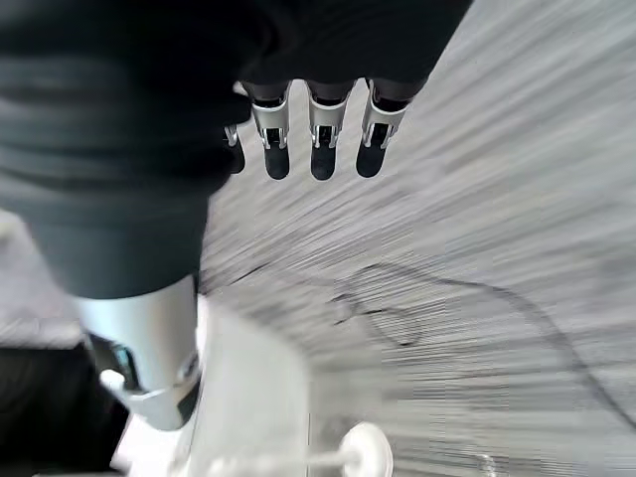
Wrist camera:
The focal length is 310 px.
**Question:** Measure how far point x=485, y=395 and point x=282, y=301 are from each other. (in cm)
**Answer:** 69.8

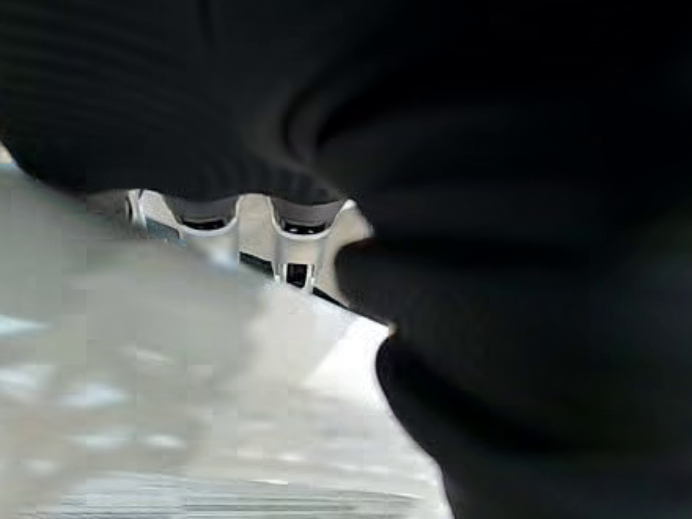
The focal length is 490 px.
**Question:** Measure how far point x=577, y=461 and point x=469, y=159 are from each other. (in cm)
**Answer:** 4.0

